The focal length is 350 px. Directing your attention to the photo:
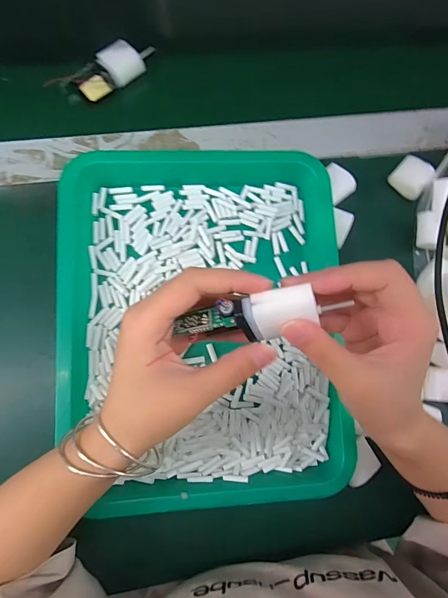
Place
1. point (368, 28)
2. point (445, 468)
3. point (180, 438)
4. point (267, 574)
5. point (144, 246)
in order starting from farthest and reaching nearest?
point (368, 28) → point (144, 246) → point (180, 438) → point (267, 574) → point (445, 468)

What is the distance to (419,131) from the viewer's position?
16.29 inches

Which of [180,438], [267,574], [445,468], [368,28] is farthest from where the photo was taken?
[368,28]

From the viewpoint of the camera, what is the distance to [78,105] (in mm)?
418

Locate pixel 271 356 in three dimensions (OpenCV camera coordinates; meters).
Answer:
(0.025, 0.031, 0.186)

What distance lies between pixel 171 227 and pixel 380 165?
248 mm

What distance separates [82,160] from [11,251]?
0.121 m

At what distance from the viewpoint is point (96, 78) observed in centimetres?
42.1

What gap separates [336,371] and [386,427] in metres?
0.054

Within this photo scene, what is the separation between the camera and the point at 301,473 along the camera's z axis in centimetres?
31.3

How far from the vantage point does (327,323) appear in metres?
0.227

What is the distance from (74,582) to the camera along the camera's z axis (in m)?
0.258

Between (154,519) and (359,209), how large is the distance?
38.7 centimetres

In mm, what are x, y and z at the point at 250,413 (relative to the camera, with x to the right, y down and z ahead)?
(25, 109, 328)

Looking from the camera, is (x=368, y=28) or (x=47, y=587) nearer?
(x=47, y=587)

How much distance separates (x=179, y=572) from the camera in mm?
320

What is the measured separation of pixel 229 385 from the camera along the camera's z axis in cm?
18.2

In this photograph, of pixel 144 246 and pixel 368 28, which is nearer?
pixel 144 246

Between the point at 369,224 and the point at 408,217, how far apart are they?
43mm

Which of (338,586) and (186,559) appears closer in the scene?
(338,586)

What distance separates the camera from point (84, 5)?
1.009 meters

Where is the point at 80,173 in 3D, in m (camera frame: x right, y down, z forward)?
(-0.136, -0.118, 0.349)

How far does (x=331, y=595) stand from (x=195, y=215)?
33.9 centimetres
